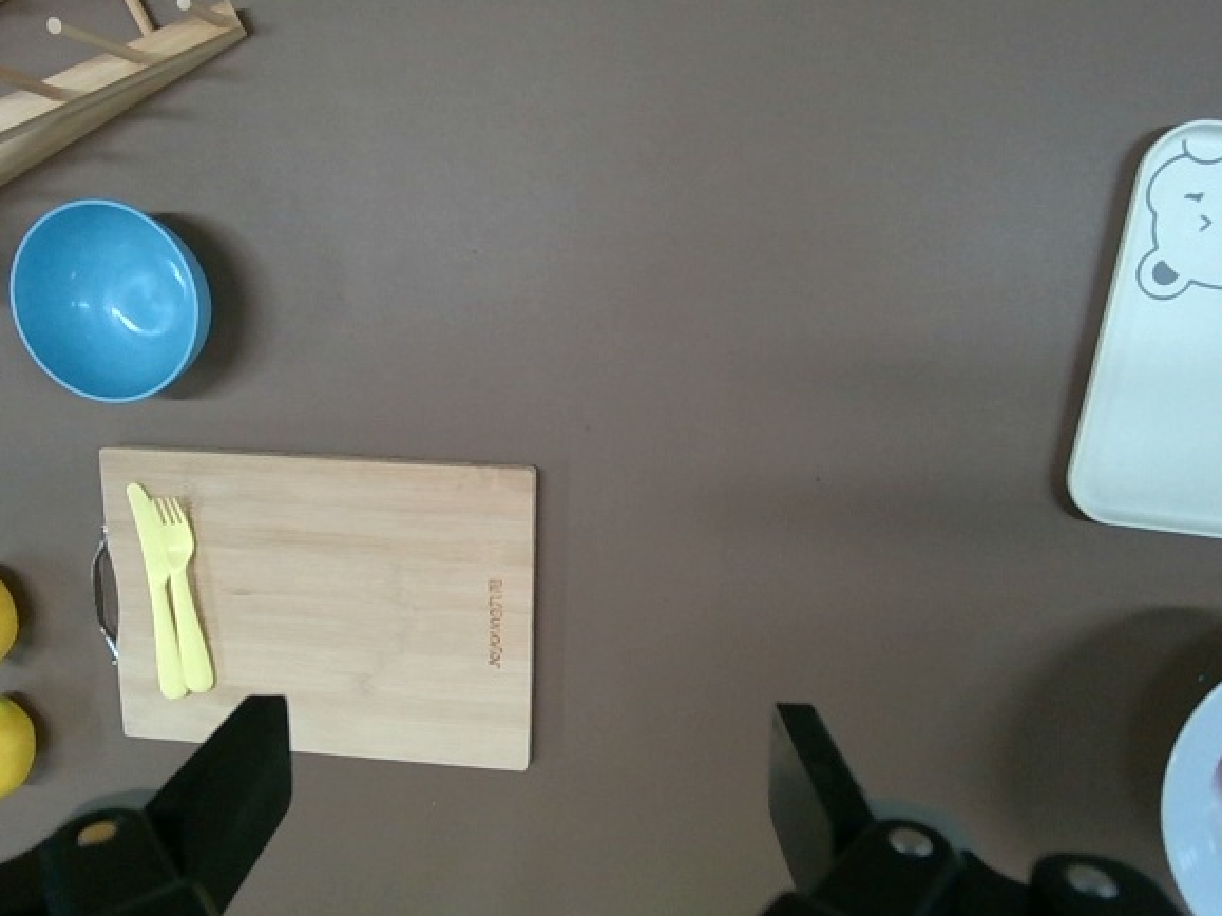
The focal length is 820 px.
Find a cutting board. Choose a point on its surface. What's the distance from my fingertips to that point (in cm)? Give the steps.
Where the fingertips would meet: at (531, 748), depth ~ 16.4 cm
Cutting board: at (361, 587), depth ~ 61.5 cm
Ahead = object depth - fingertip depth = 61.5 - 16.4 = 45.1 cm
Right of the fingertips ~ -15.6 cm
Down from the fingertips ~ 4.9 cm
Total distance = sqrt(ahead**2 + right**2 + down**2) = sqrt(45.1**2 + (-15.6)**2 + 4.9**2) = 48.0 cm
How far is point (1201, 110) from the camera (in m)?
0.520
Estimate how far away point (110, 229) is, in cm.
55.6
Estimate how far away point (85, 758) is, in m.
0.675
